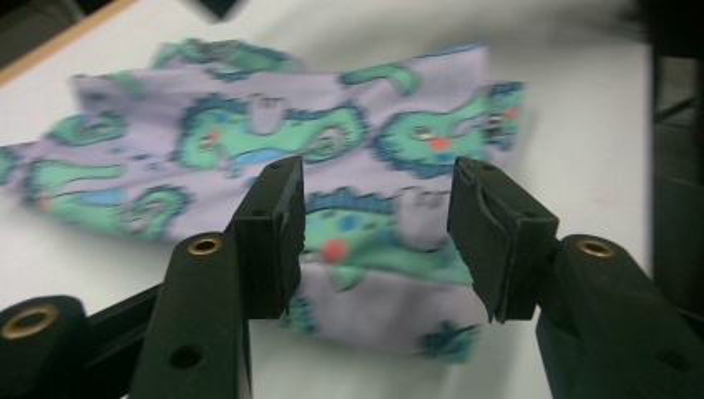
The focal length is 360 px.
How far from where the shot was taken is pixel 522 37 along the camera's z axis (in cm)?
24.4

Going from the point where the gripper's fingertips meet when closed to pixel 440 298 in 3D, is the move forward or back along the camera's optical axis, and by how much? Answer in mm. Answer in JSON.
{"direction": "forward", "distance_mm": 24}

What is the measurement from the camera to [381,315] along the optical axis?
137mm

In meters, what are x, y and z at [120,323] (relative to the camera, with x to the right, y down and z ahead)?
(-0.042, 0.023, 0.065)

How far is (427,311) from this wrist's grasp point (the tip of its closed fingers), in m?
0.050

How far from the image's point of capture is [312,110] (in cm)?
21.9

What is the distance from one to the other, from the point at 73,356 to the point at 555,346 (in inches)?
3.30

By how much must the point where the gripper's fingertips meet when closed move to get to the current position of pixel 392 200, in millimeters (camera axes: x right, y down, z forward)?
(9, -2, 56)

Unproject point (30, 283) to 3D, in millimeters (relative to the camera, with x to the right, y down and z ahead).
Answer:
(-162, 42, 180)

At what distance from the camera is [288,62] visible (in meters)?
0.254

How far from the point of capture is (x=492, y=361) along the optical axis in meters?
0.128

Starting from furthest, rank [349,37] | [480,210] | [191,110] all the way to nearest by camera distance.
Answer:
[349,37], [191,110], [480,210]

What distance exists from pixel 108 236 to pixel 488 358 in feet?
0.628

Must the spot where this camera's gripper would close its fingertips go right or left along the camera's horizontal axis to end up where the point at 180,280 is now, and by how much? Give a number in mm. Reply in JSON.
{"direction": "left", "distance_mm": 41}

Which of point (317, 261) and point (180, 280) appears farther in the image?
point (317, 261)

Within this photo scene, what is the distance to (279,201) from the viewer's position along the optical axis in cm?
8.3

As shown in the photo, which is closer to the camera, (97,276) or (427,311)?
(427,311)

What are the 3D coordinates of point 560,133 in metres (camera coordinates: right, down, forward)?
(0.109, -0.034, 0.187)

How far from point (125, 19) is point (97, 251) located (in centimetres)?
30.0

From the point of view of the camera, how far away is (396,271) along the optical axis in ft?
0.477

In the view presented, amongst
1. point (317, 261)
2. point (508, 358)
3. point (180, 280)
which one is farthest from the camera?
point (317, 261)

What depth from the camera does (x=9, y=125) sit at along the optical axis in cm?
27.5

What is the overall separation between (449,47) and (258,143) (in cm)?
14.8

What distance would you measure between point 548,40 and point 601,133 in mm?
90

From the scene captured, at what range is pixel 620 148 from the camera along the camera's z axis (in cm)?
17.5

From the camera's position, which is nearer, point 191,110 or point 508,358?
point 508,358

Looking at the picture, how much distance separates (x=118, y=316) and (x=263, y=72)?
0.205 meters
